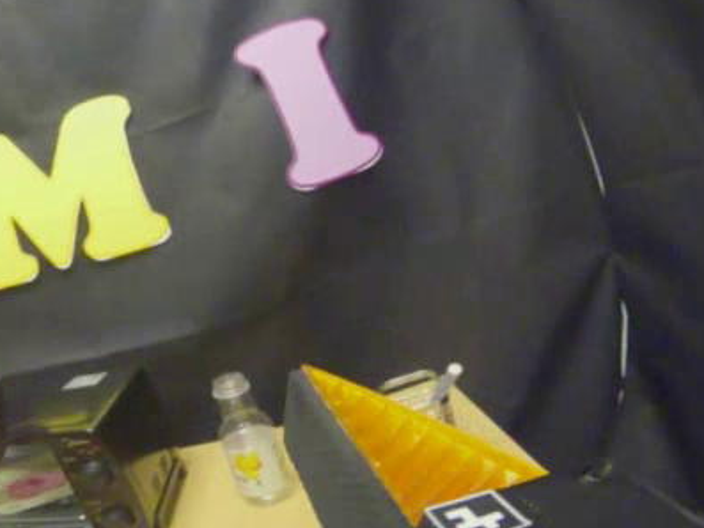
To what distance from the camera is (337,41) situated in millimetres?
849

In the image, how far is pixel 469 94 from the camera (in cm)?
89.0

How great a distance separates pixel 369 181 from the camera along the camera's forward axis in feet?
2.912

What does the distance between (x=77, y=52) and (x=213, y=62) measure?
0.236m

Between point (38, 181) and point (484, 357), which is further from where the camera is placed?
point (484, 357)

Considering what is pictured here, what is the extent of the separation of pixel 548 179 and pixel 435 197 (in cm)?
20.3

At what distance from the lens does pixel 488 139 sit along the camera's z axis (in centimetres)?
90.0

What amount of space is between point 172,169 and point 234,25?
28.6cm

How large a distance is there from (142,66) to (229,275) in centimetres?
40.9

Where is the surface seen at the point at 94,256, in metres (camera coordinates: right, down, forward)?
(-0.400, -0.007, 0.835)

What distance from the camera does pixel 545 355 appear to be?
0.967 meters

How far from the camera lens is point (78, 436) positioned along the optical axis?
49.8 centimetres

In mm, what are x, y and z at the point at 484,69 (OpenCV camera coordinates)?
(239, -339, 887)

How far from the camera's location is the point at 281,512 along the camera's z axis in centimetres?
60.2

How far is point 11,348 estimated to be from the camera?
0.822 m

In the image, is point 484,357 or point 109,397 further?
point 484,357

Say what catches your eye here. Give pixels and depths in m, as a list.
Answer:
- oven [86,473]: 0.498 m

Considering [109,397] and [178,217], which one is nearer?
[109,397]
